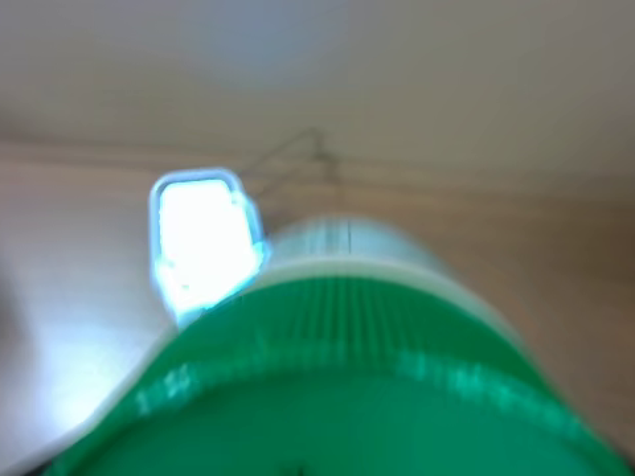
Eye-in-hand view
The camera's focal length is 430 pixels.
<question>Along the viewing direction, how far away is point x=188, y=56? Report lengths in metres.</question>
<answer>Approximately 0.403 m.</answer>
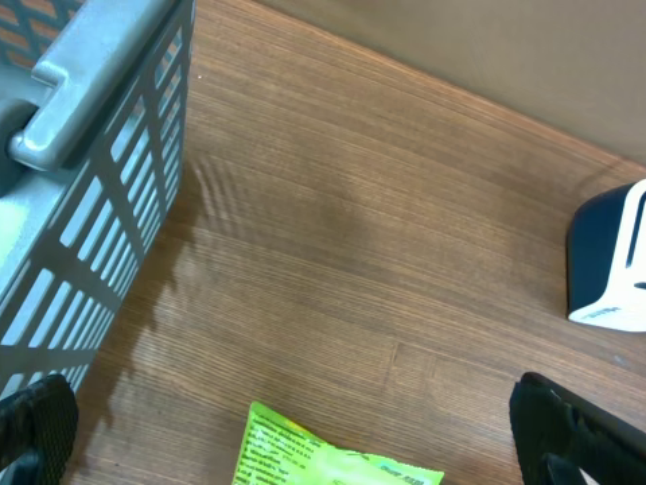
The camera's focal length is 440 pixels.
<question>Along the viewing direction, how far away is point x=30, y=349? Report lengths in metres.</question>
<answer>Approximately 0.157 m.</answer>
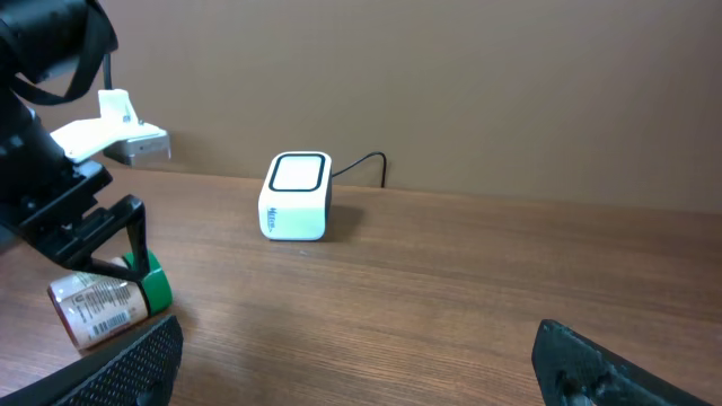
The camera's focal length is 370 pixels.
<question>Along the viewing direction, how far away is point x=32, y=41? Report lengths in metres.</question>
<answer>Approximately 0.217 m.</answer>
